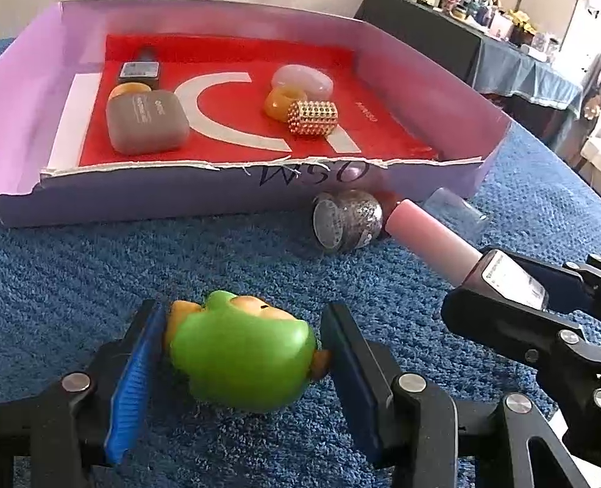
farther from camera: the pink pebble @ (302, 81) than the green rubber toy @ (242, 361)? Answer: Yes.
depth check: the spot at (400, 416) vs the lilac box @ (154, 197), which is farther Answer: lilac box @ (154, 197)
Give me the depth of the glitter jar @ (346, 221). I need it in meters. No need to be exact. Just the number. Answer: 0.18
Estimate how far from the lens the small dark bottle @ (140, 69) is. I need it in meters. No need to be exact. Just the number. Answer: 0.25
